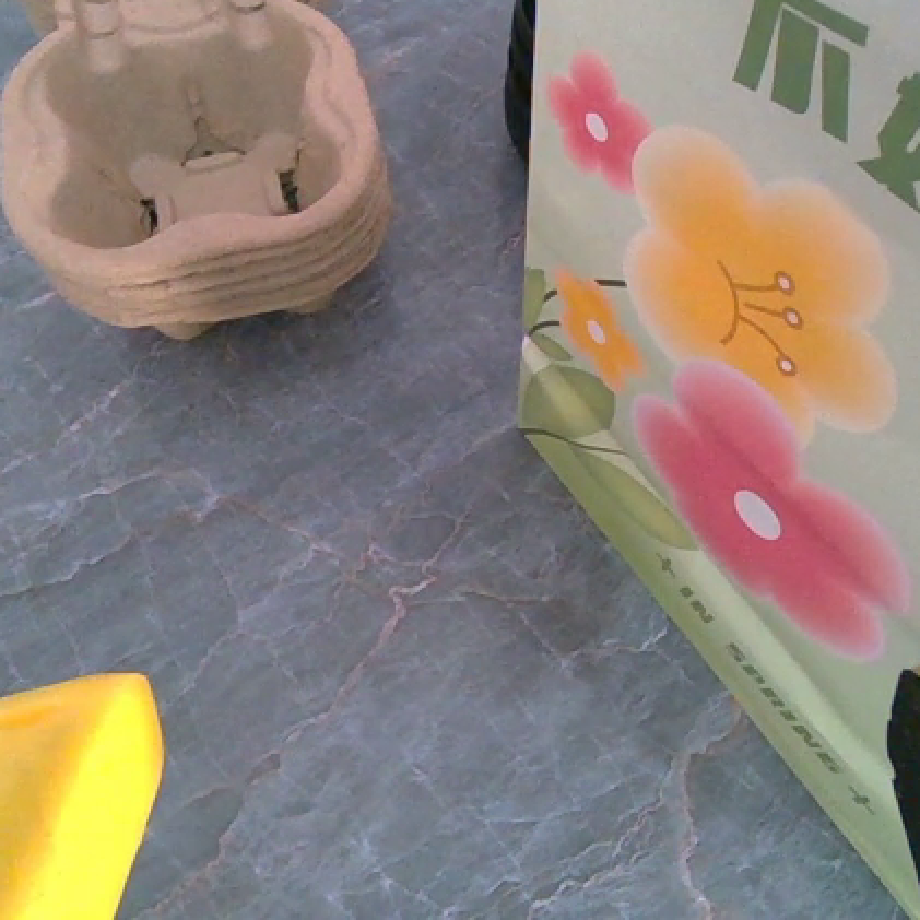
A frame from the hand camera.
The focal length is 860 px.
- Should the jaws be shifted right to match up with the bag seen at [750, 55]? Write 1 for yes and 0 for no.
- 1
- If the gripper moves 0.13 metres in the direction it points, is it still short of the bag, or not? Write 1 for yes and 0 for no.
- 0
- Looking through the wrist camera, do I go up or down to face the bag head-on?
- up
